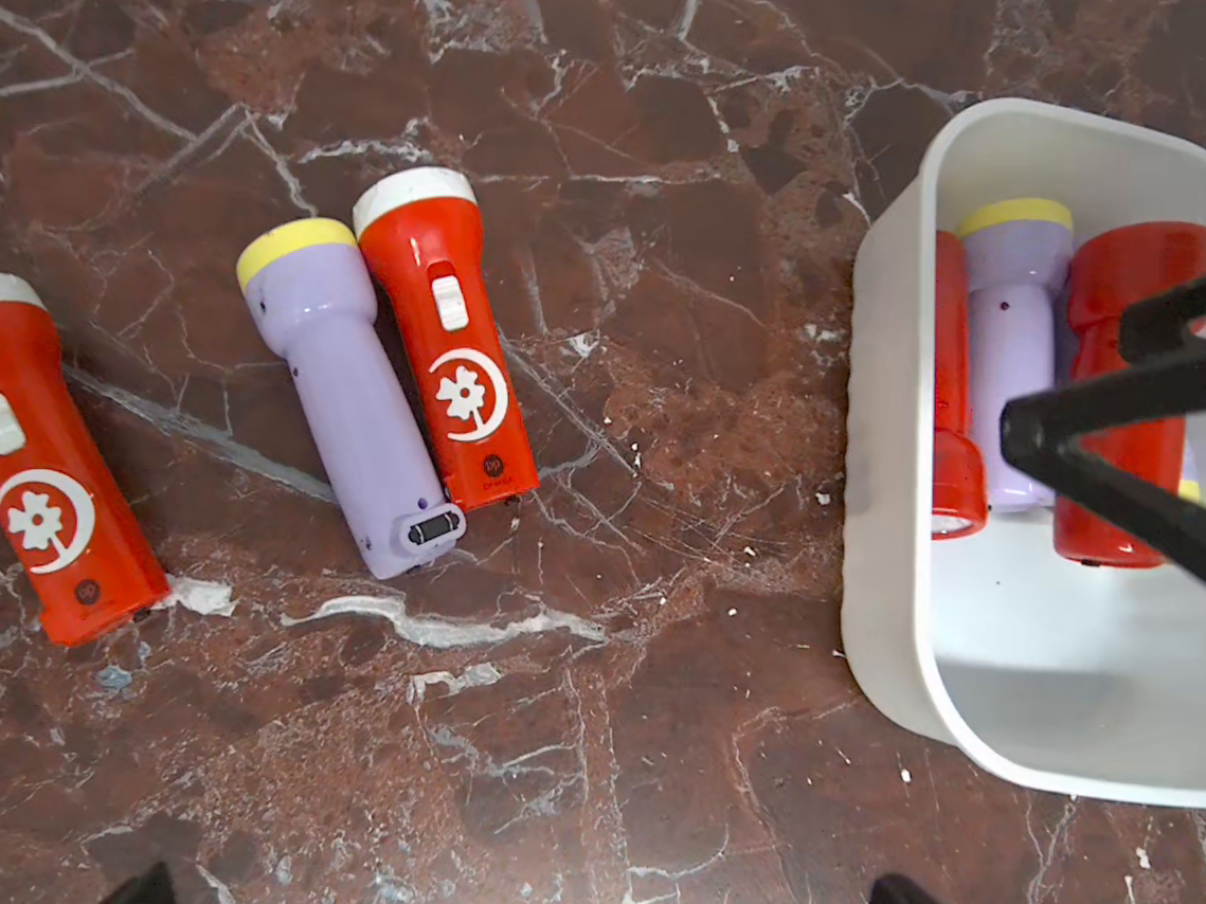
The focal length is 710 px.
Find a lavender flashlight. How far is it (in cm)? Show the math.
Location: (305, 282)
Opposite edges: (283, 226), (416, 566)
Apparent size = sqrt((416 - 283)^2 + (566 - 226)^2) = 365 px
True size ≈ 12.0 cm
Distance from the camera = focal length * true size / apparent size = 710 * 12.0 / 365 = 23.3 cm
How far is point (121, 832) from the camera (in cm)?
25.2
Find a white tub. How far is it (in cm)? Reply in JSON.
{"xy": [1103, 683], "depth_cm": 31.6}
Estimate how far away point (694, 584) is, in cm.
29.9
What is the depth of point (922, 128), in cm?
35.2
